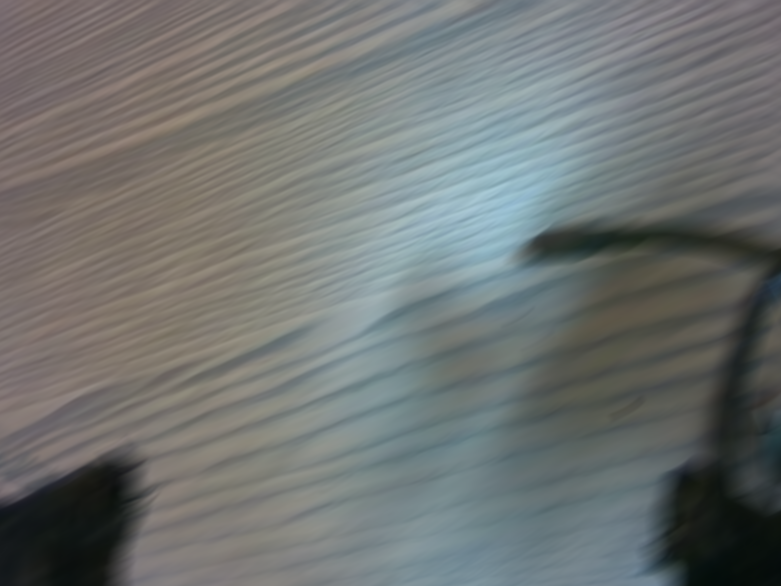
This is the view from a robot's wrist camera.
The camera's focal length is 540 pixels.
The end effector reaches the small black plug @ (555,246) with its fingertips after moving 5.0 cm right, 1.1 cm up and 9.9 cm forward.
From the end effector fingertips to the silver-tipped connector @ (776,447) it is 13.3 cm.
